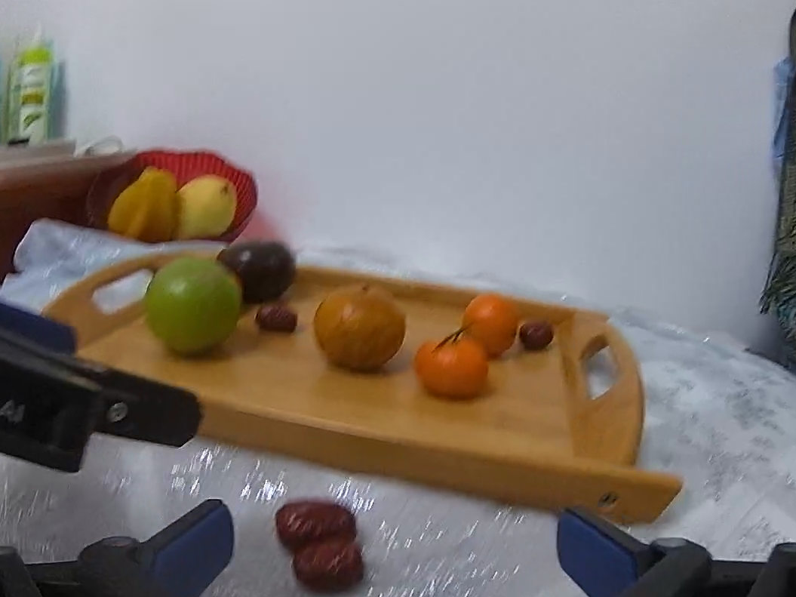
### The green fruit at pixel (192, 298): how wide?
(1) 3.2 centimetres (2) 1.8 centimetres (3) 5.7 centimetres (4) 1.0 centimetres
3

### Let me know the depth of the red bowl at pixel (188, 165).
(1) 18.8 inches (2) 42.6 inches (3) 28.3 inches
3

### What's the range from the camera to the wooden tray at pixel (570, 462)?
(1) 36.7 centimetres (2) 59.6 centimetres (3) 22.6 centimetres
3

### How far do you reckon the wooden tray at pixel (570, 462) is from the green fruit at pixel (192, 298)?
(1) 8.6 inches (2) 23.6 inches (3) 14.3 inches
1

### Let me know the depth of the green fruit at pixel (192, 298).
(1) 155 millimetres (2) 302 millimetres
2

